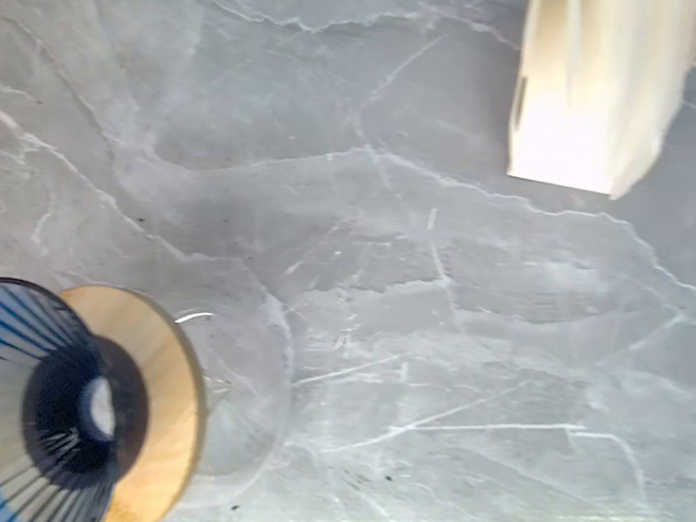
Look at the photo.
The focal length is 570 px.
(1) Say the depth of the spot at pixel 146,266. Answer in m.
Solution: 0.359 m
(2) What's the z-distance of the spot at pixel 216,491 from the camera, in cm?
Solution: 33.7 cm
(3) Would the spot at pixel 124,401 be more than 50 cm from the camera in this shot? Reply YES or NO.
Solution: NO
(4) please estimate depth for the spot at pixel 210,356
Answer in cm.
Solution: 34.7 cm
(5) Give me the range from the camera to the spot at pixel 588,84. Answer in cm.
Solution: 26.5 cm
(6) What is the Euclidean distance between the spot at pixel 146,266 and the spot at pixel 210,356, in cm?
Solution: 7.0 cm
